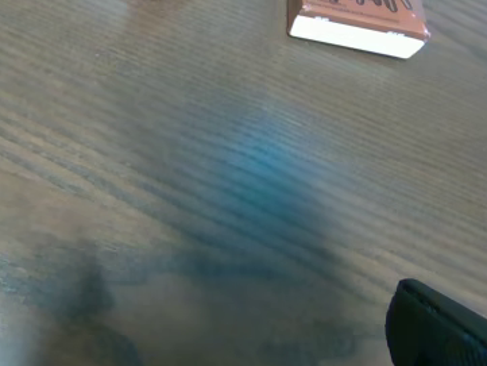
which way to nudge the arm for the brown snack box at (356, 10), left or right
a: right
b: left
a: right

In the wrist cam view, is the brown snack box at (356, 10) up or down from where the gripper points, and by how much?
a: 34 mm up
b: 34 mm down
a: 34 mm up

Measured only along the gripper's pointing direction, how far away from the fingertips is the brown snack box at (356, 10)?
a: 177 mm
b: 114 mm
a: 177 mm

